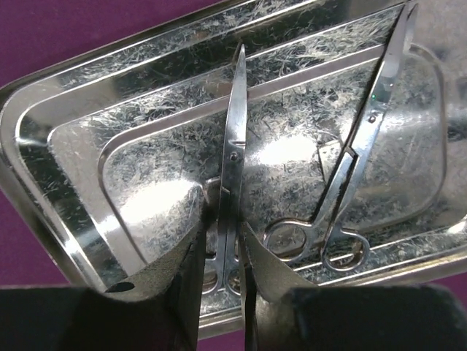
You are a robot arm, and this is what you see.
### how far the shiny rectangular steel tray near [51, 146] from gripper fingers
Use inches. Roughly is fine. Spell it out.
four inches

